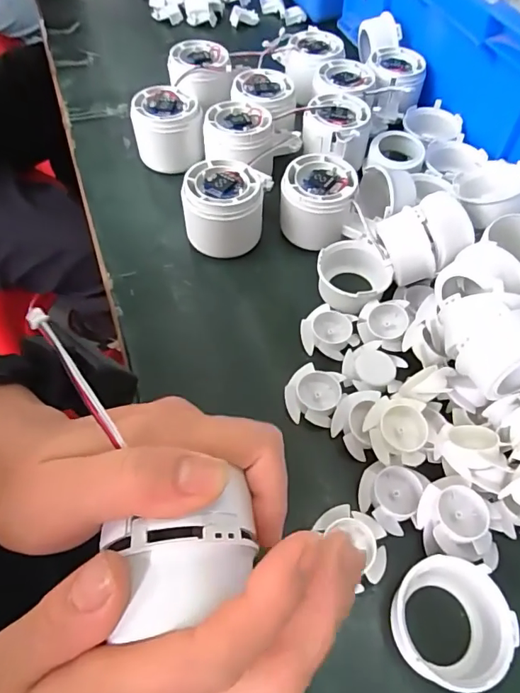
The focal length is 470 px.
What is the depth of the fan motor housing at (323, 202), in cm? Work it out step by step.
Endpoints: (318, 153), (318, 252)
Actual size ~ 7.7 cm
Size in the image = 252 - 153 = 99 px
Depth = focal length * actual size / size in the image = 470 * 7.7 / 99 = 36.6 cm
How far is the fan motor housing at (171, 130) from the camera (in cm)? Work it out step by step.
Endpoints: (167, 85), (167, 175)
Actual size ~ 8.0 cm
Size in the image = 175 - 85 = 90 px
Depth = focal length * actual size / size in the image = 470 * 8.0 / 90 = 41.8 cm
